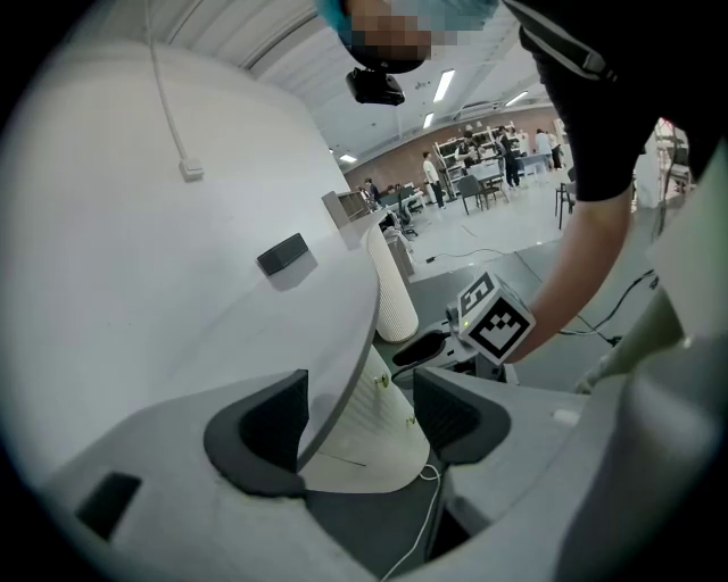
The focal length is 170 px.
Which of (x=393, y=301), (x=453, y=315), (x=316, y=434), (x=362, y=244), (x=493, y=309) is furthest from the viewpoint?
(x=393, y=301)

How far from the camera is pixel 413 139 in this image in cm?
426.9

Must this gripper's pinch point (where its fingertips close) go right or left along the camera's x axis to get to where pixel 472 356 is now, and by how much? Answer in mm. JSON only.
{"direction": "right", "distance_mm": 115}

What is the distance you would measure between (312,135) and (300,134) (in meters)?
0.314

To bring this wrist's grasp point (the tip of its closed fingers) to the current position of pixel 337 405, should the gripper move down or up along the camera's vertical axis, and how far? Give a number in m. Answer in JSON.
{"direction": "down", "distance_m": 0.019}

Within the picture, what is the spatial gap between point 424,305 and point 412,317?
11.07 inches

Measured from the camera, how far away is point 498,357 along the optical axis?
158mm

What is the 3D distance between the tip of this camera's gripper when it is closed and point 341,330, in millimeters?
58

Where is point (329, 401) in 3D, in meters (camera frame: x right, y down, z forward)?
(-0.024, 0.073, 0.096)

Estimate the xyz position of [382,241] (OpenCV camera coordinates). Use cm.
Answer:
(8.8, -24.8, 88.5)

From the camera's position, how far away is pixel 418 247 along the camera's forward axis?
3026 mm

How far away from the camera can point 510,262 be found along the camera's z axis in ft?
3.827

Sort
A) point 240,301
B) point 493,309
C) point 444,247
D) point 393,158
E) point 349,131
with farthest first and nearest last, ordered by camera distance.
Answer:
1. point 393,158
2. point 349,131
3. point 444,247
4. point 240,301
5. point 493,309

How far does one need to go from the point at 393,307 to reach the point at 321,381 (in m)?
0.884

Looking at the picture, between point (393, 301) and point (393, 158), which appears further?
point (393, 158)

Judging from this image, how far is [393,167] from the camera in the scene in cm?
463.5

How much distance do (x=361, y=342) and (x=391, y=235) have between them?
1.583 m

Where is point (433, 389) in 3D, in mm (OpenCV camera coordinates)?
(32, 48, 71)

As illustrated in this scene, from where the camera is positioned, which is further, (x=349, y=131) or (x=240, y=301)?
(x=349, y=131)

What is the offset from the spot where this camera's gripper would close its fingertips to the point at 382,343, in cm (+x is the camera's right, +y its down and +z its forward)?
(10.8, 33.6, 104.9)

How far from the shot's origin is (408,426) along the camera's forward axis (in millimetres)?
374

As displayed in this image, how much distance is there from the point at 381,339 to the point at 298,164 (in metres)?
1.542

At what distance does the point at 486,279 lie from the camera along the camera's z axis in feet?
0.607

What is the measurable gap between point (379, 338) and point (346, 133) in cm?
484.9

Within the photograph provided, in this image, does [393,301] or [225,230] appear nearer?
[225,230]

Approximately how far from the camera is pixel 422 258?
8.441 ft

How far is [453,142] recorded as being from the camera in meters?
4.108
